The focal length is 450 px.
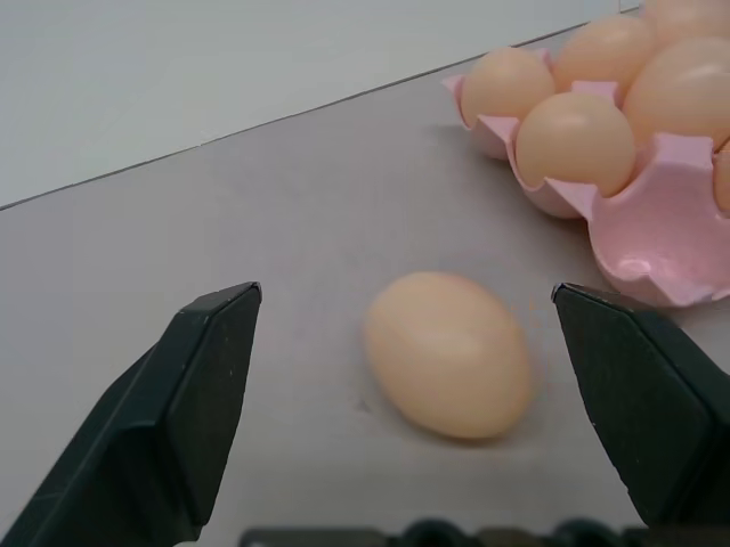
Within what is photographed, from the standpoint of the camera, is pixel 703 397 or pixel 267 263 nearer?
pixel 703 397

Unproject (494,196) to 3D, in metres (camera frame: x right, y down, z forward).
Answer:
(0.056, -0.034, 0.194)

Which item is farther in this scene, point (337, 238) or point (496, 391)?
point (337, 238)

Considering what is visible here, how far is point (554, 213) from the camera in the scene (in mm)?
168

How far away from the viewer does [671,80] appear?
0.164 metres

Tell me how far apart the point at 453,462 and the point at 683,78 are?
0.160 meters

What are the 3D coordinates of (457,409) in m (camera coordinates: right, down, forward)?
(0.024, 0.035, 0.116)

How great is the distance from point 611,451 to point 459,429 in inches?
1.76

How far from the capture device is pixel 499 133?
17.4cm

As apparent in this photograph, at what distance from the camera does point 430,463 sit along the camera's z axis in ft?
0.395

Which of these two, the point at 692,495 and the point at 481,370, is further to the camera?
the point at 481,370

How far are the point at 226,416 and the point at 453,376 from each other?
57 millimetres

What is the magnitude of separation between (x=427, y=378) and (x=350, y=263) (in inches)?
2.70

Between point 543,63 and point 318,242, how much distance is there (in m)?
0.128

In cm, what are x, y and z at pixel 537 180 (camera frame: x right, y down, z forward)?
(6.2, -3.4, 16.1)

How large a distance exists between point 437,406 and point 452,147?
0.472 feet

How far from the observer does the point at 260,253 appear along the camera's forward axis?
18.0cm

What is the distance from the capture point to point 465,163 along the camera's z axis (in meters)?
0.212

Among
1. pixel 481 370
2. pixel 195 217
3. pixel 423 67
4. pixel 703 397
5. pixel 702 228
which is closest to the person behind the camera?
pixel 703 397

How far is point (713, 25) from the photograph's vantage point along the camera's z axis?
0.198 meters

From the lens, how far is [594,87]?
18.5 cm

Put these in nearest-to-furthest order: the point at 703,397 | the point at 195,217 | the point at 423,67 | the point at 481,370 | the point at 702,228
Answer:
the point at 703,397, the point at 481,370, the point at 702,228, the point at 195,217, the point at 423,67

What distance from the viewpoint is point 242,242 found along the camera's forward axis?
18.6 cm
